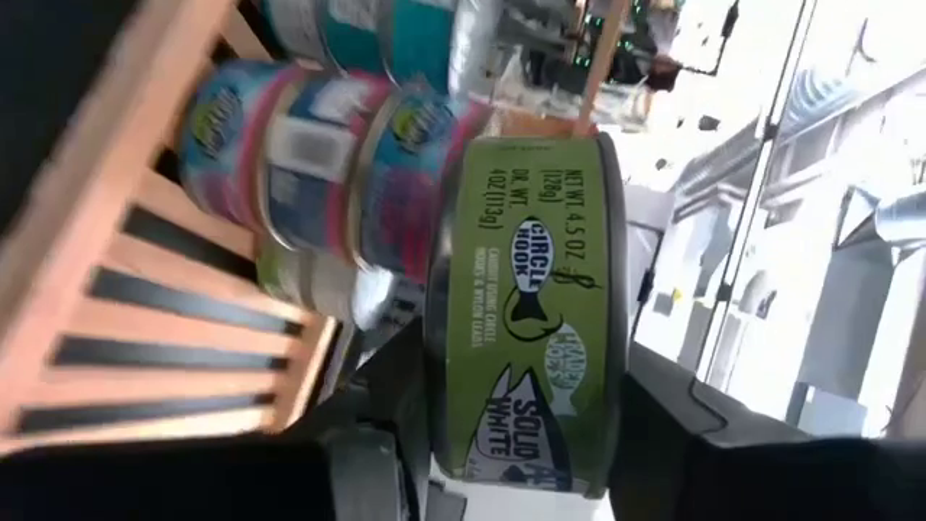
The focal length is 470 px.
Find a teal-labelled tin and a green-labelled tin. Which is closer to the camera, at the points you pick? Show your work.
Teal-labelled tin: pixel (415, 34), depth ≈ 20.3 cm
Green-labelled tin: pixel (525, 306), depth ≈ 8.1 cm
Compare the depths: 8.1 < 20.3
Closer to the camera: green-labelled tin
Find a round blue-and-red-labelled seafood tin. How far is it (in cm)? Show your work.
Location: (326, 113)
Edges: (299, 247), (336, 77)
Apparent size = √((336 − 299)² + (247 − 77)²) = 174 px
Actual size ≈ 7.5 cm
Distance = focal length × actual size / apparent size = 470 × 7.5 / 174 = 20.3 cm
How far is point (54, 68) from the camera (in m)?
0.147
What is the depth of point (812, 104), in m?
3.037
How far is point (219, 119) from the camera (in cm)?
19.1
